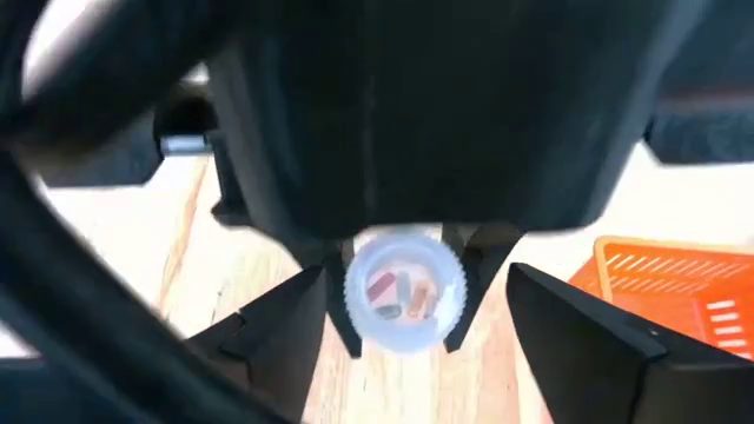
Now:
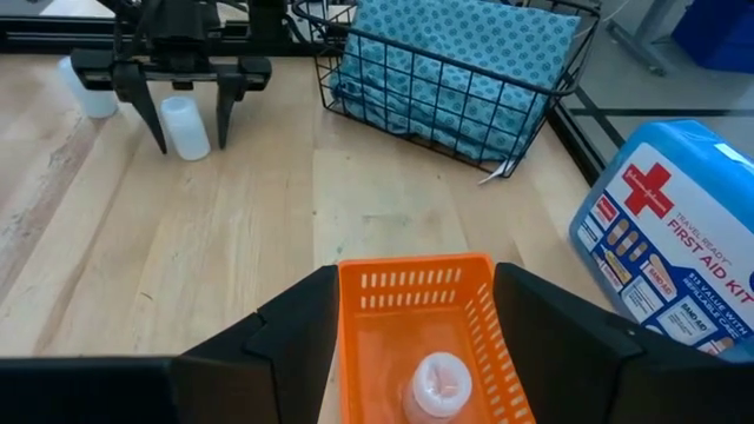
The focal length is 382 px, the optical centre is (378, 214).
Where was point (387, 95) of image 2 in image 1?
out of view
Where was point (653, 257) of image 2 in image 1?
out of view
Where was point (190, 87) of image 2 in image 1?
out of view
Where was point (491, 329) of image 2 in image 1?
out of view
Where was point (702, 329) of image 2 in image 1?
out of view
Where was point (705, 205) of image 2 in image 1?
out of view
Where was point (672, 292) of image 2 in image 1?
out of view
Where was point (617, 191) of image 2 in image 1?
out of view
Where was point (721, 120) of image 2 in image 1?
out of view
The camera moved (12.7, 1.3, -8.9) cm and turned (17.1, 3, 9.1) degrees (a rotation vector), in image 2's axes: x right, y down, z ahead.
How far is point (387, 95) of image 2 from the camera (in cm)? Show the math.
Match in image 1: out of view, so can't triangulate
Estimated depth: about 41.4 cm
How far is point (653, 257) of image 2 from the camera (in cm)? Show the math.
Match in image 1: out of view, so can't triangulate
Estimated depth: about 27.3 cm
